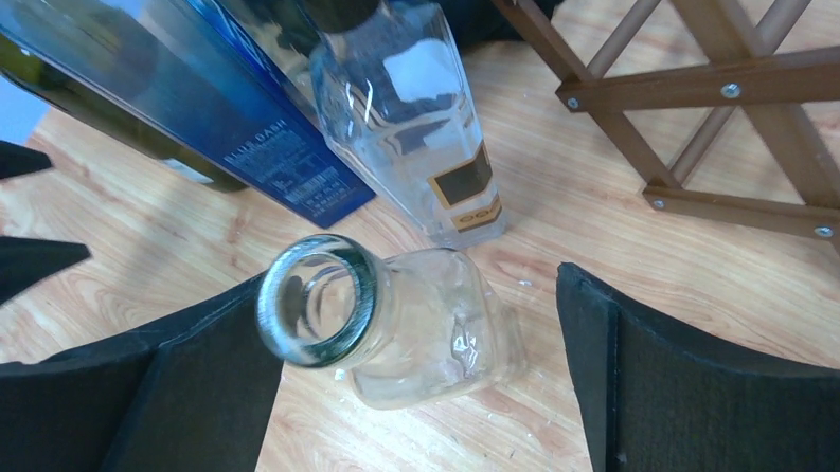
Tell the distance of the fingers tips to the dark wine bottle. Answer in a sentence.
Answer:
I'd put it at 27.9 centimeters.
